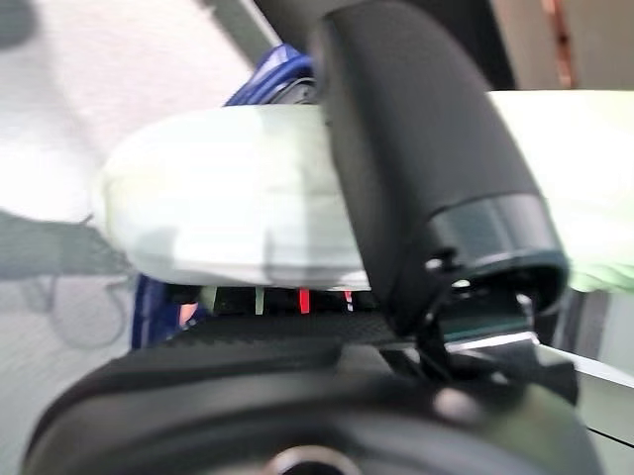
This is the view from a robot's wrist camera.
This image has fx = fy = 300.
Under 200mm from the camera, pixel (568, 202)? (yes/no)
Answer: Yes
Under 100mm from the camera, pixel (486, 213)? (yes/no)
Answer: Yes
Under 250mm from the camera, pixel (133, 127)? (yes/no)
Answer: No
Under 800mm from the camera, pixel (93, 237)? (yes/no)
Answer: Yes
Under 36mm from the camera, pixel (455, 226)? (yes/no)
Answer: No
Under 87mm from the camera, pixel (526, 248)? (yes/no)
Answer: Yes
